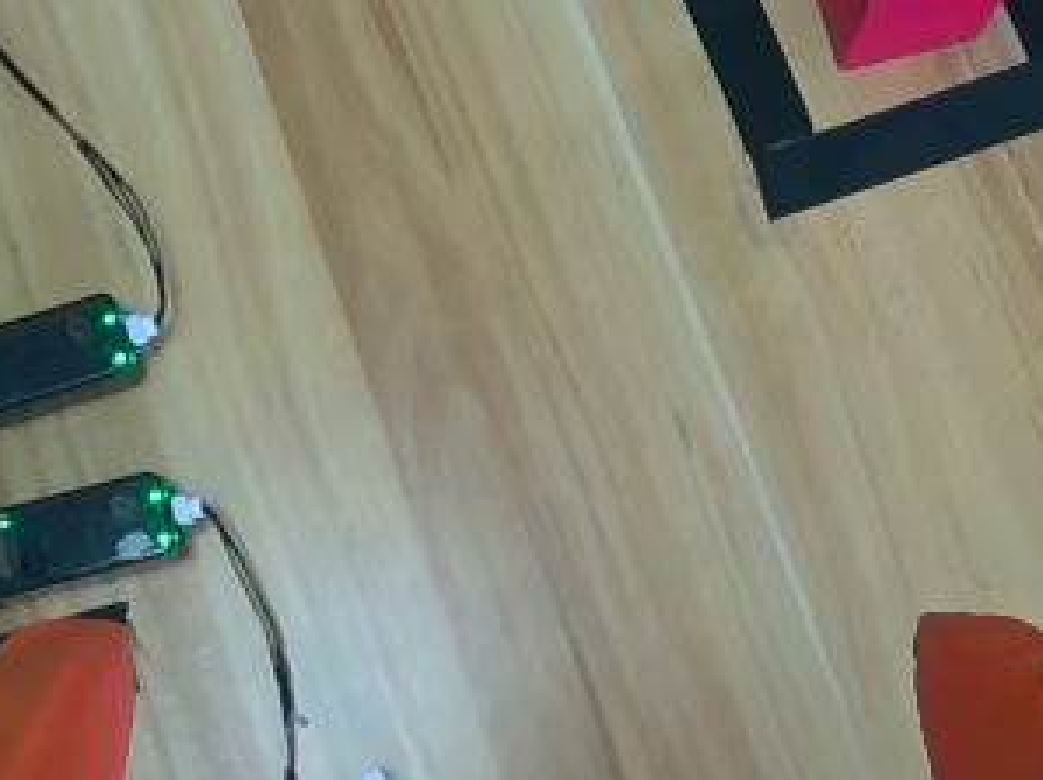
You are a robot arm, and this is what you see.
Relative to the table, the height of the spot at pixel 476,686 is zero centimetres.
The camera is thirty-six centimetres above the table.
